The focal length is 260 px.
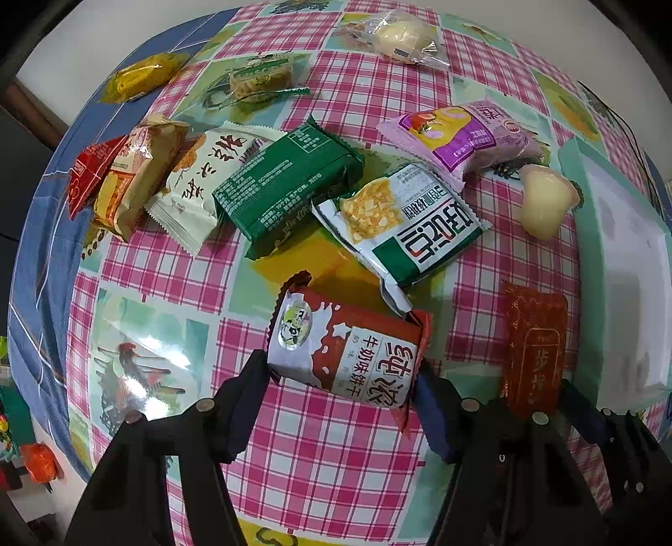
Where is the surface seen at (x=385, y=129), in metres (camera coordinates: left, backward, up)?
(-0.031, -0.135, 0.098)

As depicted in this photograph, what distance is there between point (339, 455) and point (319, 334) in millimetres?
72

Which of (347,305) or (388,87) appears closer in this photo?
(347,305)

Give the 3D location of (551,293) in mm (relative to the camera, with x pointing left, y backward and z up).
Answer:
(-149, -131, -4)

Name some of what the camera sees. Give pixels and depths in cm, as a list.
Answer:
- red-and-white milk biscuit pack (342, 350): 10.3 cm

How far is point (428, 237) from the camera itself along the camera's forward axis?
110 mm

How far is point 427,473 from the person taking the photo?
11.3 centimetres

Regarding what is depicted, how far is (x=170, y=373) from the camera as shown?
0.421 ft

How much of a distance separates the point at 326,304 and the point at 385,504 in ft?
0.403

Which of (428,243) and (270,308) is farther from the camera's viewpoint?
(270,308)

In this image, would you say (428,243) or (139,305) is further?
(139,305)

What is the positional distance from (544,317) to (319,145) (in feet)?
0.536

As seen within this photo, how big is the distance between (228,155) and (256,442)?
6.47 inches

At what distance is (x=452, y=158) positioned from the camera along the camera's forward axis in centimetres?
11.3

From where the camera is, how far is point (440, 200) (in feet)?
0.373

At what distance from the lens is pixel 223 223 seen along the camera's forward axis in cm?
14.3

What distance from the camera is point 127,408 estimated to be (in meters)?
0.123

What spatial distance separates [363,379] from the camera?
101 mm
